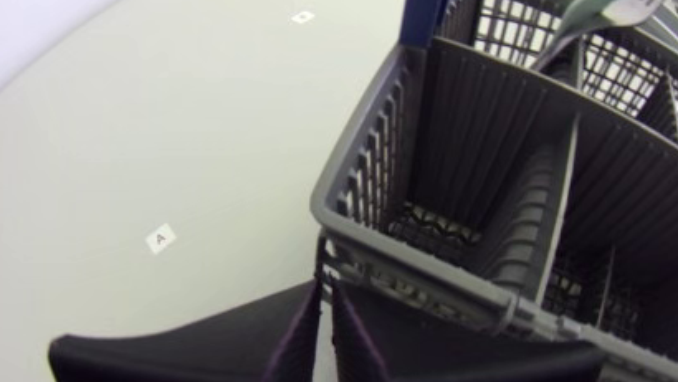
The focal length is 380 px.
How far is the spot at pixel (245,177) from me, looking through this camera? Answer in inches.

approximately 9.2 inches

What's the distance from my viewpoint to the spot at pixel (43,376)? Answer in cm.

approximately 16.4 centimeters

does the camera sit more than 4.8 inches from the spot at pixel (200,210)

yes

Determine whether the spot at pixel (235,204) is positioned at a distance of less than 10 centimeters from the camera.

no

